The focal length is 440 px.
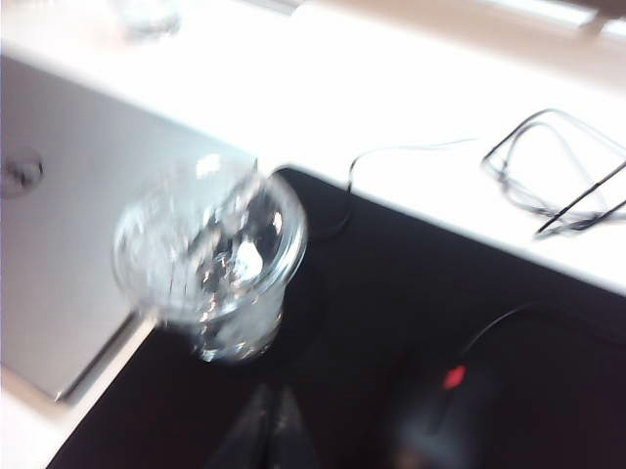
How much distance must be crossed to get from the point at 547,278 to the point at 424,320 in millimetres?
101

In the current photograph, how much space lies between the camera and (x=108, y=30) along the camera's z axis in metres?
0.512

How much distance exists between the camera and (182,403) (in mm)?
276

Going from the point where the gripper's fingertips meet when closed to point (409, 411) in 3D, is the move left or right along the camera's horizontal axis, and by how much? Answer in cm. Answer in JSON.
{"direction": "right", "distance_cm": 6.0}

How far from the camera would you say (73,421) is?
0.892ft

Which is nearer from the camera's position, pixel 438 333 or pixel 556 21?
pixel 438 333

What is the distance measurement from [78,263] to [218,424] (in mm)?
154

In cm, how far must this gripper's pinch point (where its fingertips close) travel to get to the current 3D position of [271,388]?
19.8

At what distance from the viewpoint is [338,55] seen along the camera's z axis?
1.601ft

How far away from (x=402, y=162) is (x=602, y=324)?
198 millimetres

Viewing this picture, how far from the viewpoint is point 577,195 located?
380 millimetres

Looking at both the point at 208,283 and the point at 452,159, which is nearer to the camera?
the point at 208,283

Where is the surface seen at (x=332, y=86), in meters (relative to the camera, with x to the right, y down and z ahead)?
(0.014, -0.151, 0.459)

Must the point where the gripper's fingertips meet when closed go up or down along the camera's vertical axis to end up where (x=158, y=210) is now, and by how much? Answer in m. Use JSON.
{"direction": "up", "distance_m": 0.049}

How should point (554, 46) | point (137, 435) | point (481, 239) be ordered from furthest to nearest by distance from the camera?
point (554, 46), point (481, 239), point (137, 435)

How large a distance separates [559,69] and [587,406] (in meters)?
0.355

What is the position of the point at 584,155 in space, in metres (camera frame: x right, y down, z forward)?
(0.241, -0.070, 0.406)

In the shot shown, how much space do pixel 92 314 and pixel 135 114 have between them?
7.68 inches

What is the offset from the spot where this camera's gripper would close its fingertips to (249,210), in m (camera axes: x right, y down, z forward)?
(-0.026, -0.048, 0.127)

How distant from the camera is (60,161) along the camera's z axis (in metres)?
0.373

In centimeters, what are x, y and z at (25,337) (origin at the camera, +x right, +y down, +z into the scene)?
(-18.9, 6.7, 28.8)

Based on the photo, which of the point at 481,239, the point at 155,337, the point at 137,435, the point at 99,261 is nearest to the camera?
the point at 137,435

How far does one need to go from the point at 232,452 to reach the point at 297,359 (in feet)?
0.725

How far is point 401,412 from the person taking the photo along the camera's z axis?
0.253m

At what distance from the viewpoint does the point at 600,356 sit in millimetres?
297

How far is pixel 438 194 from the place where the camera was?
14.94 inches

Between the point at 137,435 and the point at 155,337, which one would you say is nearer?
the point at 137,435
